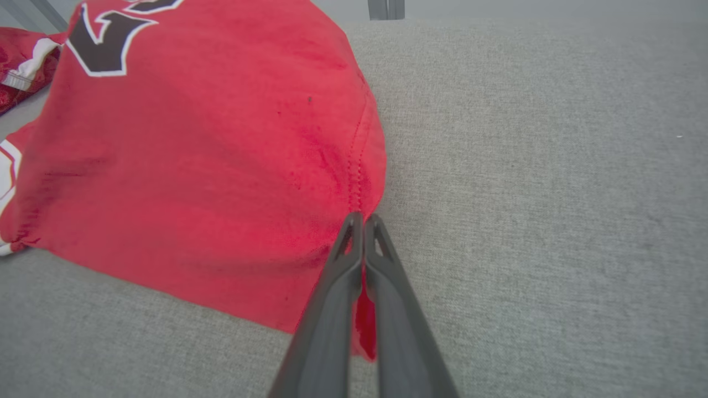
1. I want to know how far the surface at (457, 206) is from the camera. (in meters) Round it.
Roughly 0.15 meters from the viewpoint.
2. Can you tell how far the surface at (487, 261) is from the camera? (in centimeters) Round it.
13 centimeters, roughly.
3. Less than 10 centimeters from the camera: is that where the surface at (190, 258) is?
no
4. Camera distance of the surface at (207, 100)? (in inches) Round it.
Close to 5 inches.
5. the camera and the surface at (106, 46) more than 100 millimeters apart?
yes
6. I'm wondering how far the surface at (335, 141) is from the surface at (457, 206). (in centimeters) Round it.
Around 8 centimeters, point to point.
